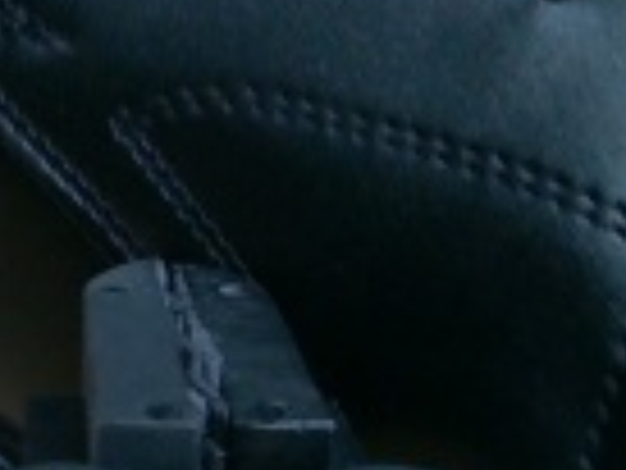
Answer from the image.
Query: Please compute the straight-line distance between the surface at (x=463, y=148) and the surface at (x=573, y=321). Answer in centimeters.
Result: Approx. 1.9 cm
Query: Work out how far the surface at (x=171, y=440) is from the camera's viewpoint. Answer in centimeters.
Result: Approx. 7.9 cm
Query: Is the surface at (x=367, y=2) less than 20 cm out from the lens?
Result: Yes
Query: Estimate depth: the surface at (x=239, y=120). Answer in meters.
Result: Approx. 0.103 m
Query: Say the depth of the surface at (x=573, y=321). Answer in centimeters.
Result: Approx. 9.8 cm
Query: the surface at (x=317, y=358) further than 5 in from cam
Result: No
